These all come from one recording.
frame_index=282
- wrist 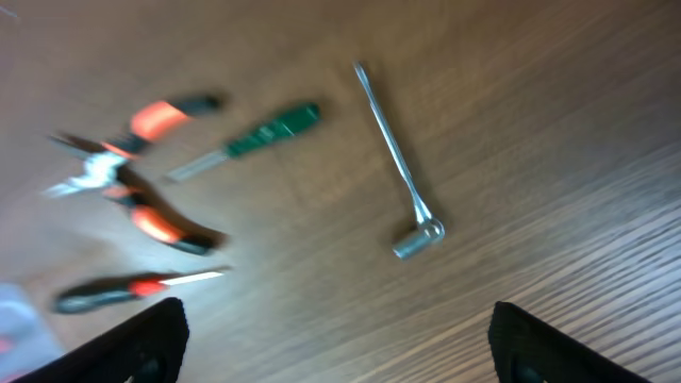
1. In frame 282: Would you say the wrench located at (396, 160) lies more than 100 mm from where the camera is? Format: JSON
{"result": true}
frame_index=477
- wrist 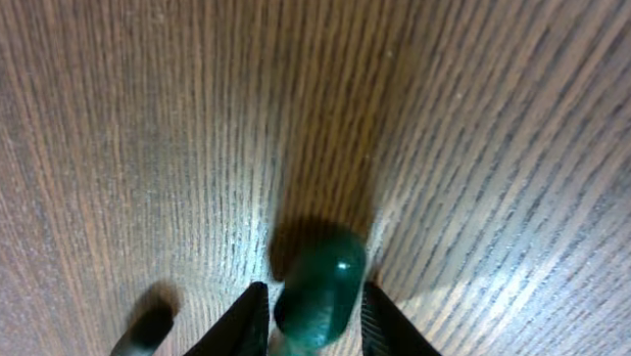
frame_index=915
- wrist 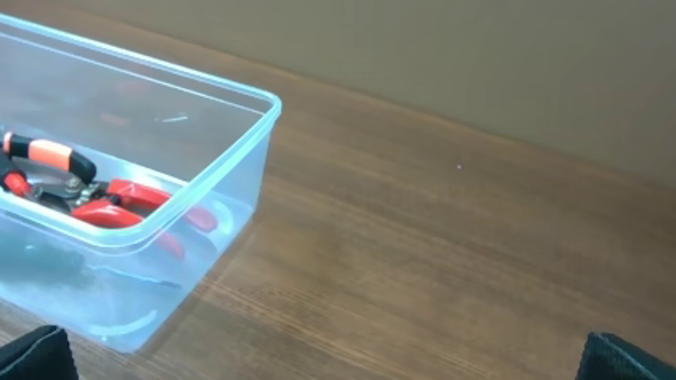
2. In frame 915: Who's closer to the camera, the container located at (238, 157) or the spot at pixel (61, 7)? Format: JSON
{"result": "container located at (238, 157)"}
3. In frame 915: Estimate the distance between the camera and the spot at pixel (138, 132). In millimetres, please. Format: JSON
{"result_mm": 420}
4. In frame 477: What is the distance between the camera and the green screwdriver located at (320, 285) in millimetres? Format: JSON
{"result_mm": 85}
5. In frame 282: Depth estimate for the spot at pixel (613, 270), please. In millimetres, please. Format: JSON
{"result_mm": 220}
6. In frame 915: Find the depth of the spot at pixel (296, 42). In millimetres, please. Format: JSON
{"result_mm": 647}
